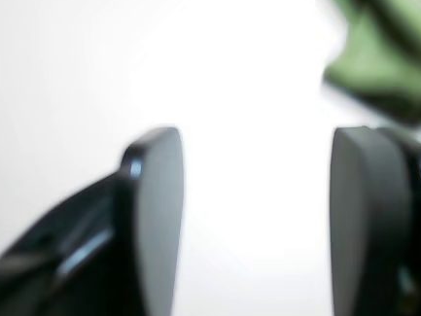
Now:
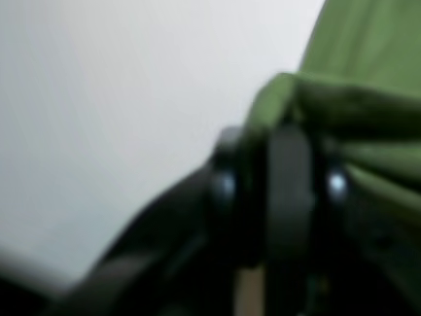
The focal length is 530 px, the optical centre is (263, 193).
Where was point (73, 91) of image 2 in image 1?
out of view
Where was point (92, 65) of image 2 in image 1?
out of view
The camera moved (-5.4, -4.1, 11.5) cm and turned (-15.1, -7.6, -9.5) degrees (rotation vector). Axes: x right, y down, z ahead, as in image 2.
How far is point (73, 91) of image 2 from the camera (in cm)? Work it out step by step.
In image 1: out of view, so can't triangulate
Depth ≈ 17.0 cm
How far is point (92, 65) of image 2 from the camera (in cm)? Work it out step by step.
In image 1: out of view, so can't triangulate
Depth ≈ 17.2 cm
